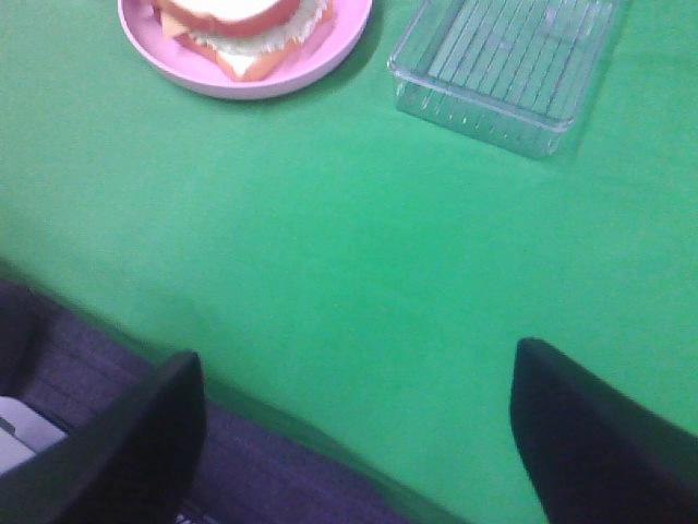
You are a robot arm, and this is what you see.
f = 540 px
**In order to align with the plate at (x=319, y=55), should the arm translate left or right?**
left

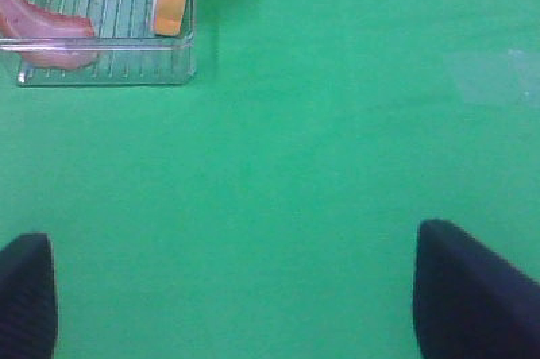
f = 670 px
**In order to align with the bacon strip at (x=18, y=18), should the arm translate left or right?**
left

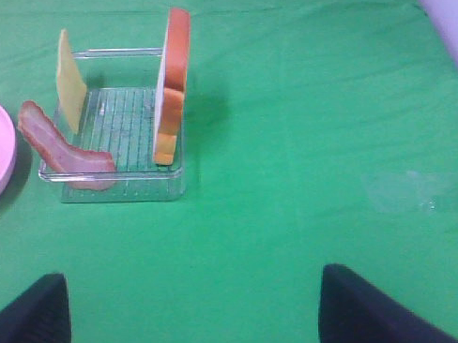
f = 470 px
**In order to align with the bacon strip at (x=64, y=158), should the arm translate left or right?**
left

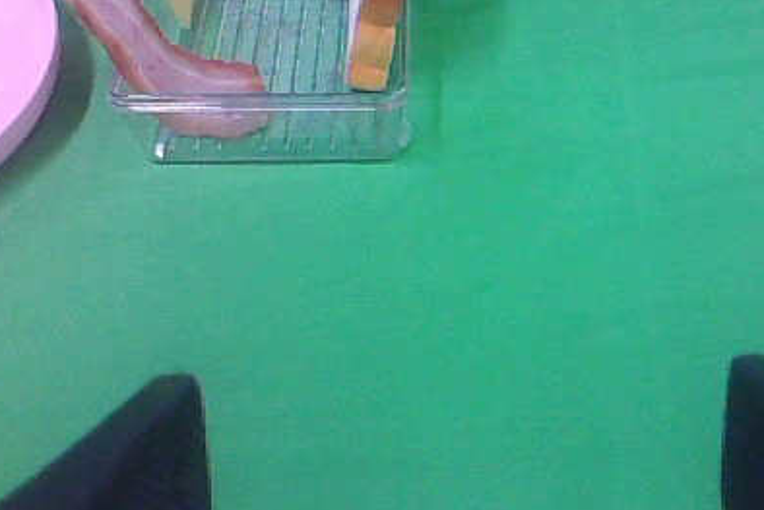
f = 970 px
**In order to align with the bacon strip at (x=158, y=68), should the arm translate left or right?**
left

